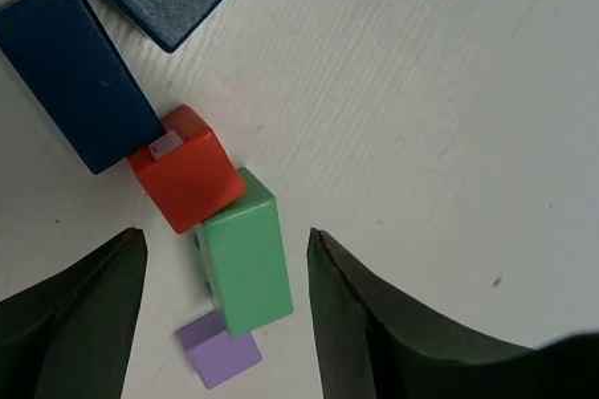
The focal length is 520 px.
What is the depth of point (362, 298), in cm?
9.4
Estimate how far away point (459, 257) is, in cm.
29.6
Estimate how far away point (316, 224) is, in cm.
24.6
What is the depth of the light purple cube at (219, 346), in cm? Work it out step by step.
Physical span: about 3.1 cm
Endpoints: (204, 317), (235, 374)
Apparent span = sqrt((235 - 204)^2 + (374 - 317)^2) = 65 px
Depth = focal length * physical span / apparent span = 520 * 3.1 / 65 = 24.8 cm
